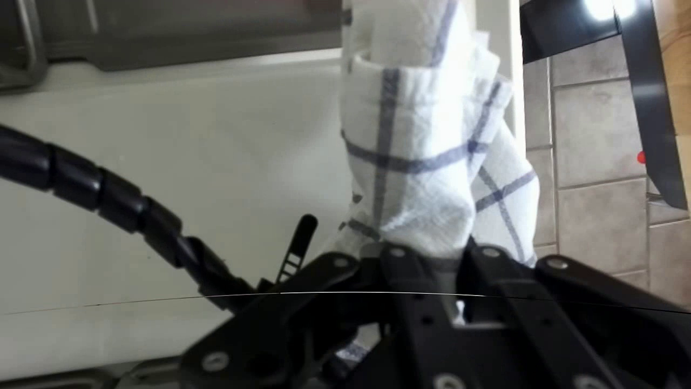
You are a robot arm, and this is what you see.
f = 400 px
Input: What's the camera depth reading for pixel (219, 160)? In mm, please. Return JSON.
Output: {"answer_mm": 245}
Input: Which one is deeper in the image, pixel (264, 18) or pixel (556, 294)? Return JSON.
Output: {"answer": "pixel (264, 18)"}
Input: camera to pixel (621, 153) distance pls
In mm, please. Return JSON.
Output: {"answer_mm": 1179}
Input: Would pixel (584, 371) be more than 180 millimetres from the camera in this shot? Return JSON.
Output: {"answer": false}
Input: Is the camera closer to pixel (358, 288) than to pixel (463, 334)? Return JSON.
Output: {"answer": false}
